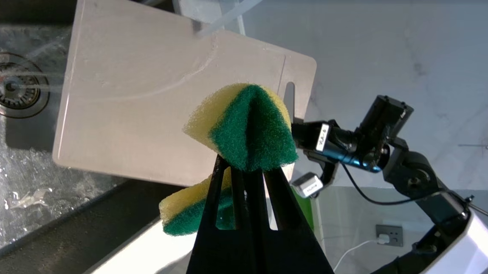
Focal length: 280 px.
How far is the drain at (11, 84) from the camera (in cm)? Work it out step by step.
Real span ≈ 11.9 cm
Opposite edges: (1, 114), (21, 56)
Span in the image = √((21 - 1)² + (114 - 56)²) = 61 px
Distance = focal length · real span / span in the image = 280 · 11.9 / 61 = 54.6 cm
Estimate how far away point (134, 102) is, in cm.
40.7
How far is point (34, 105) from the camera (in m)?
0.539
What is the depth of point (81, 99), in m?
0.391
